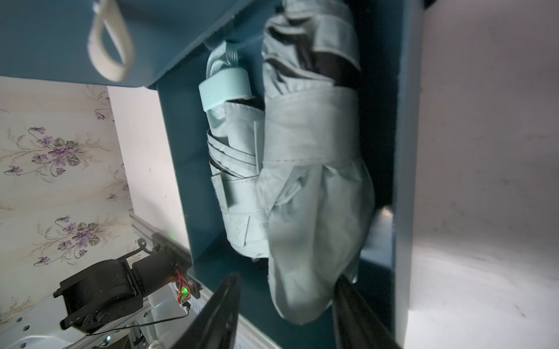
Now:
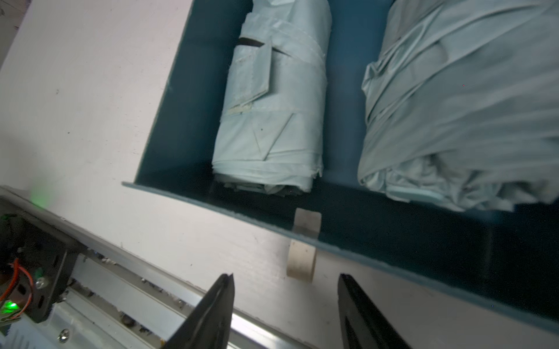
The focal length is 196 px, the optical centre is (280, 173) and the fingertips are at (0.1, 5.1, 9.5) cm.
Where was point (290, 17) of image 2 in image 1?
[227, 140]
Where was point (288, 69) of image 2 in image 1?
[237, 186]
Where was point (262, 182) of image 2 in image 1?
[249, 256]
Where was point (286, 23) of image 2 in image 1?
[226, 147]
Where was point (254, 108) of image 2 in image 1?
[229, 213]
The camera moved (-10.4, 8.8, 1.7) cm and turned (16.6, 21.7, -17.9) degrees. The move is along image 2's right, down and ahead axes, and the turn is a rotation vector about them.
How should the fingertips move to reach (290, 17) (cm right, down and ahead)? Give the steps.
In image 1: (227, 140)
Lens distortion: small
With the camera's turn undone = (227, 140) rotated by (-16.6, -21.7, 17.9) degrees = (143, 166)
Parallax in y = 166 - 17 = 149 px
Pixels from centre = 166 - 173 = -7 px
Depth = (focal length · move down - pixels from centre · move ahead) / parallax = (196 · 8.8 - (-7) · 1.7) / 149 = (1724.8 - (-11.9)) / 149 = 1736.7 / 149 = 11.7 cm
Right of the camera ≈ 0.6 cm
Down from the camera ≈ -8.7 cm
From the fingertips = (right, down, depth) - fingertips = (0.6, -8.7, 11.7) - (0.1, 5.1, 9.5) = (0.5, -13.8, 2.2) cm
Would closing now pinch that exact spot? no
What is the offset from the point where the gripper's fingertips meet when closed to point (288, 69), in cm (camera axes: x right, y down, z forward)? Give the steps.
In image 1: (237, 186)
Lens distortion: small
With the camera's turn undone = (237, 186) rotated by (-16.6, -21.7, 17.9) degrees = (130, 222)
Parallax in x = 130 - 288 = -158 px
Pixels from centre = 130 - 280 = -150 px
Depth = (focal length · move right - pixels from centre · move ahead) / parallax = (196 · (-10.4) - (-150) · 1.7) / (-158) = (-2038.4 - (-255)) / (-158) = -1783.4 / (-158) = 11.3 cm
Right of the camera ≈ 0.4 cm
Down from the camera ≈ -5.6 cm
From the fingertips = (right, down, depth) - fingertips = (0.4, -5.6, 11.3) - (0.1, 5.1, 9.5) = (0.3, -10.7, 1.8) cm
Would closing now pinch that exact spot? no
